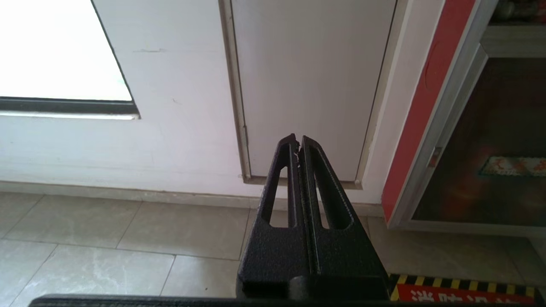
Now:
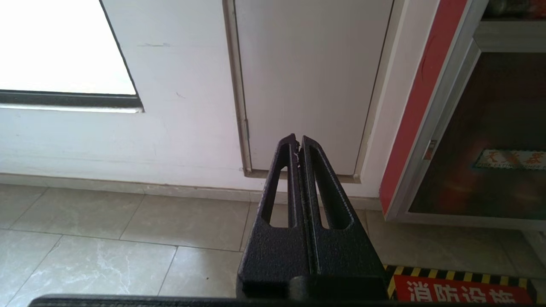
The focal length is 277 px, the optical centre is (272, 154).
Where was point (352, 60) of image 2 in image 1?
[353, 65]
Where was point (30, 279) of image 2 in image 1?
[23, 291]
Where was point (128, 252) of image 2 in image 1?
[125, 262]
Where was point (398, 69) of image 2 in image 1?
[400, 74]
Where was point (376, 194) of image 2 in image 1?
[378, 200]
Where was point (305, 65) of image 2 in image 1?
[305, 70]
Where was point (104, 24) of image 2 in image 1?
[98, 30]
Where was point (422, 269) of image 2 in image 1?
[426, 278]
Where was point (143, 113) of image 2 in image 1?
[139, 120]
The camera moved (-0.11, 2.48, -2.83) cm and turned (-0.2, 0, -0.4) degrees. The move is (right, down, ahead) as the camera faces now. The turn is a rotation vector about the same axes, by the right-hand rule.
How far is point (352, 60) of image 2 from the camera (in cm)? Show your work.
In image 1: (353, 65)
Lens distortion: small
With the camera's turn undone = (353, 65) rotated by (0.2, 0, 0.4) degrees = (354, 65)
Shift in y = 65 - 60 = 5 px, too small to triangulate
Depth by eye ≈ 98.4 cm
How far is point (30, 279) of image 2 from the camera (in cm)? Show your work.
In image 1: (23, 291)
Lens distortion: small
With the camera's turn undone = (23, 291) rotated by (0.2, 0, 0.4) degrees = (22, 288)
Shift in y = 288 - 279 = 9 px, too small to triangulate
Depth by eye ≈ 121.2 cm
